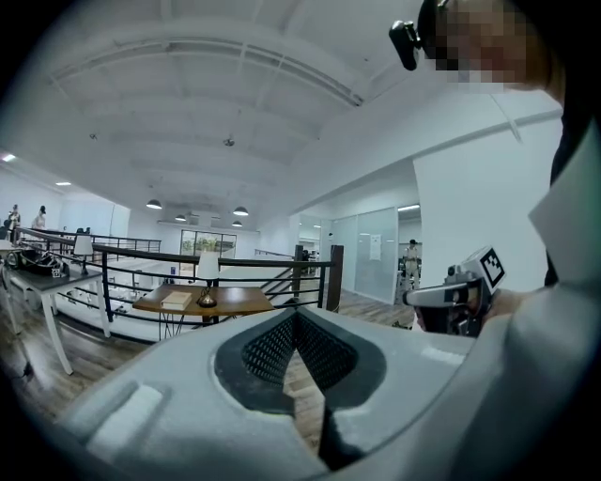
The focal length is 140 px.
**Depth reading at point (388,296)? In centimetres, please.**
313cm

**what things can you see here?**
a gripper, a wooden table, a white table, chairs, dark railings, hanging lights, a glass wall and a person holding a device.

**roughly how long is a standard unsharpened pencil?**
about 19 cm

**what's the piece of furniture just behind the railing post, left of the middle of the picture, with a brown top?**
a wooden table

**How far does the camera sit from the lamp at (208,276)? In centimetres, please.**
87cm

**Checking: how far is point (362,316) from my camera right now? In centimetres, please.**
242cm

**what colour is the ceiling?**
white

